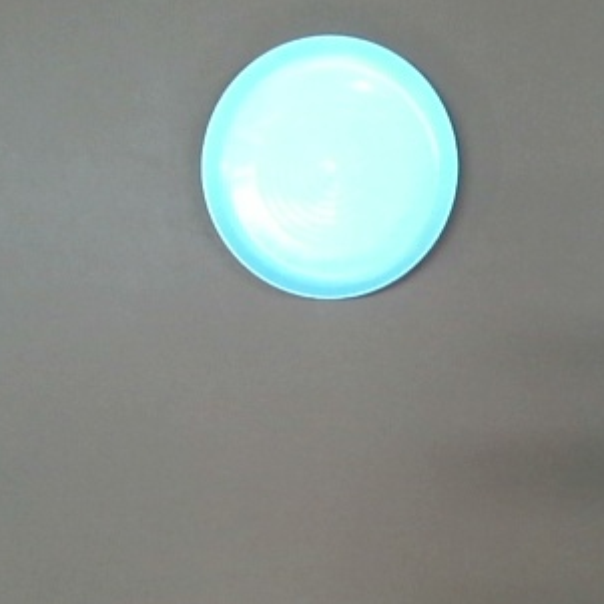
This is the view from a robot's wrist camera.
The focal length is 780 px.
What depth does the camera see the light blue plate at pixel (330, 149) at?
57.0 centimetres, roughly.
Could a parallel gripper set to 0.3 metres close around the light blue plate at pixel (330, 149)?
Yes.
